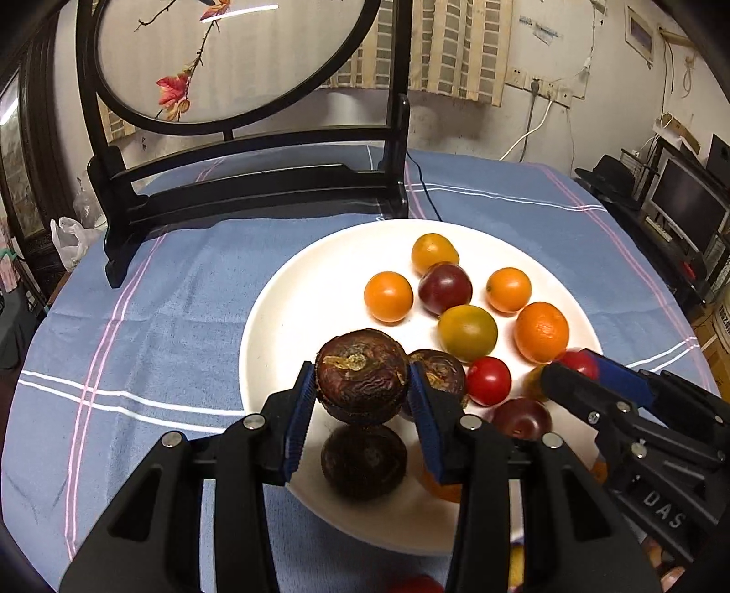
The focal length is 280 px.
### Tell me the distance from the viewpoint to pixel (x=448, y=382). Give it in inches.
5.7 inches from the camera.

### Determine whether pixel (x=519, y=447) is positioned farther from the camera than pixel (x=532, y=414). Return a boolean.
false

### Check which of pixel (x=292, y=181) and pixel (x=154, y=417) is farther from the camera.
Pixel (x=292, y=181).

### what is distance of pixel (x=430, y=247) to the camera
Give it in inches.
Close to 8.5 inches.

